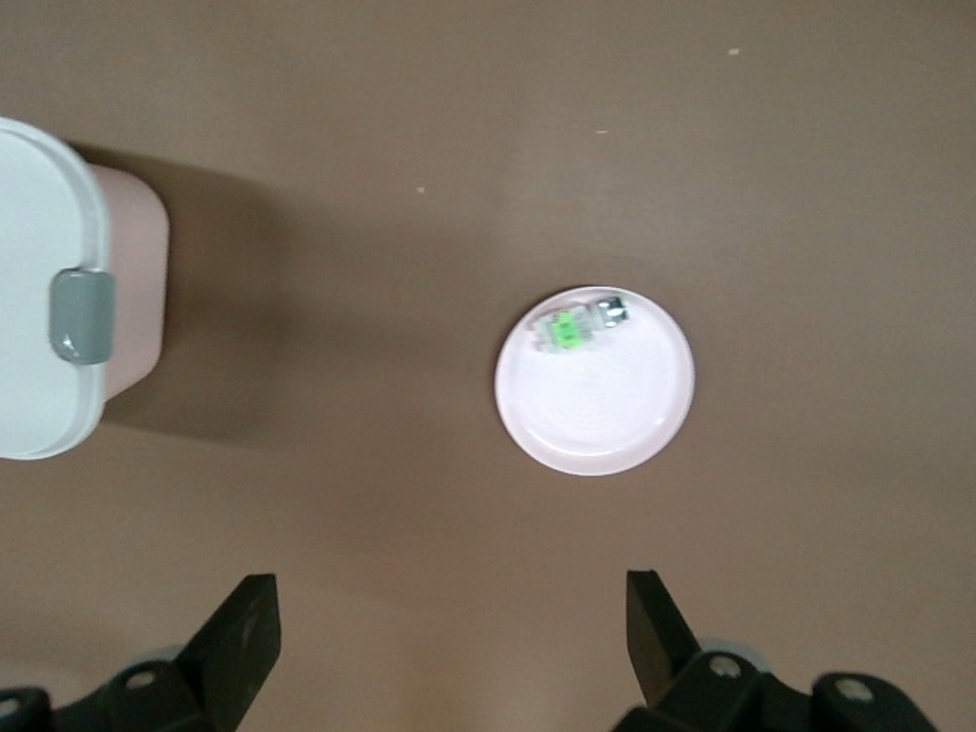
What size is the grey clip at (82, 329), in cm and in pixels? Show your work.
True size ≈ 6.6 cm
Edges: (82, 269), (82, 365)
Apparent size = 365 − 269 = 96 px
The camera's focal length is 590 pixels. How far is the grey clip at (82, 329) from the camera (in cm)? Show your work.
Depth = focal length × true size / apparent size = 590 × 6.6 / 96 = 40.6 cm
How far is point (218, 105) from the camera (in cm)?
51.5
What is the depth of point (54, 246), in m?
0.390
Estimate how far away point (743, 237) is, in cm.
53.9
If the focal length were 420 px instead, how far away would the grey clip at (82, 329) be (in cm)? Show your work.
Depth = focal length × true size / apparent size = 420 × 6.6 / 96 = 28.9 cm
